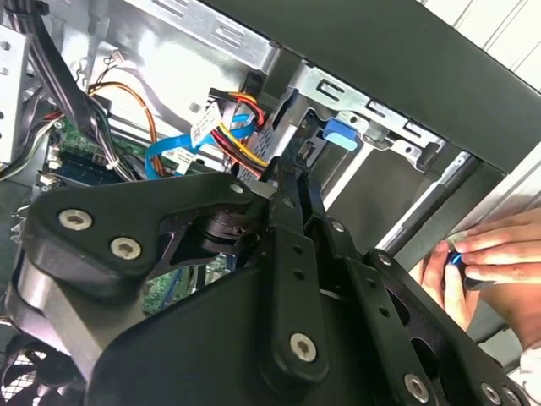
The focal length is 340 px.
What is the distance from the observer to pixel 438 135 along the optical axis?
0.505ft

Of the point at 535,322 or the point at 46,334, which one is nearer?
the point at 46,334

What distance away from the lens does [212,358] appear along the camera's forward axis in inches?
2.39

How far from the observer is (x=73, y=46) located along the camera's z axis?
21.7 centimetres

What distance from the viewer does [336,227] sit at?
0.129 meters

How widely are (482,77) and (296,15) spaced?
3.24 inches

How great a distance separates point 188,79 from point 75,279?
0.260 meters

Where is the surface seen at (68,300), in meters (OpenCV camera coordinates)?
(-0.038, 0.019, 0.063)

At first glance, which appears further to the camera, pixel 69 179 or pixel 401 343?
pixel 69 179

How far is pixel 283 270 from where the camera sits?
0.262 feet

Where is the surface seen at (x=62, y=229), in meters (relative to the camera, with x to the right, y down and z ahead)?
(-0.040, 0.006, 0.065)

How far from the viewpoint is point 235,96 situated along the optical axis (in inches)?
7.27

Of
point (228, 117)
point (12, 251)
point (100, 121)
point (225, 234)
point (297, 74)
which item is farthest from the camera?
point (12, 251)

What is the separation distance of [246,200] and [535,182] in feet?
1.419

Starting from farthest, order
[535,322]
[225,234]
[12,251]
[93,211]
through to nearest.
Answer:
[535,322]
[12,251]
[225,234]
[93,211]

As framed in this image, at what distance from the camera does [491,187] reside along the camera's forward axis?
170 mm

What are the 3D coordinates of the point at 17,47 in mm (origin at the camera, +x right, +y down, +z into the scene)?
(-96, -59, 127)

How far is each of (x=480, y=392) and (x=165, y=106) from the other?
0.982 feet

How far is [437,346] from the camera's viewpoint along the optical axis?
0.305 ft

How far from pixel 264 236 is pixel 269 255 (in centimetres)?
1.3

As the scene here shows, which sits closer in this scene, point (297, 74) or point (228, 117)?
point (297, 74)

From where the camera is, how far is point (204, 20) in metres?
0.120
